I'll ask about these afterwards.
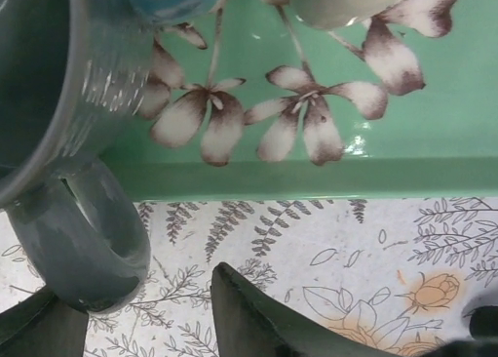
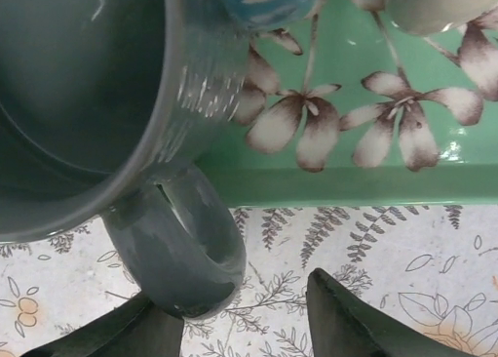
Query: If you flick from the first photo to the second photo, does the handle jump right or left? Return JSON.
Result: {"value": "right"}
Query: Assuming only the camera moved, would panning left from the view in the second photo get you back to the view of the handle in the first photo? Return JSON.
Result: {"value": "no"}
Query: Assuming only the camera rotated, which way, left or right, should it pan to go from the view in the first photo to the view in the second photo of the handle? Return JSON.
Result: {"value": "left"}
